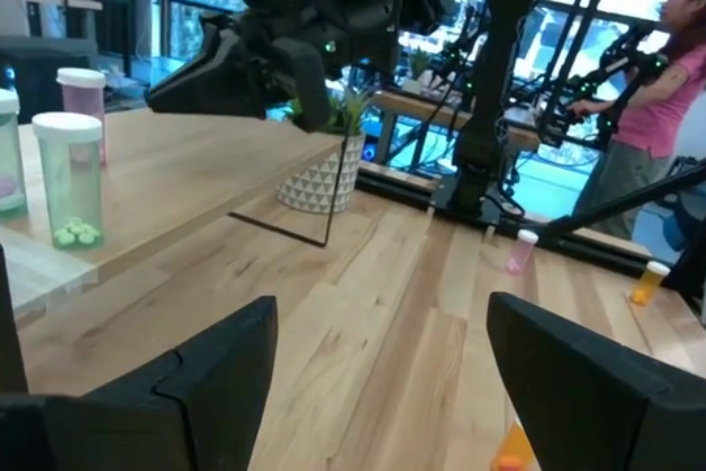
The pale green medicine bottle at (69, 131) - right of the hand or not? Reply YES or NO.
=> NO
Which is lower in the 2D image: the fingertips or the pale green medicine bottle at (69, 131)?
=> the fingertips
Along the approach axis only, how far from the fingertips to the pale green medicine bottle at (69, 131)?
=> ~3.6 inches
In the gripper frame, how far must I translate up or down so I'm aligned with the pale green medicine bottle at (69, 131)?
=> up by 1.5 inches
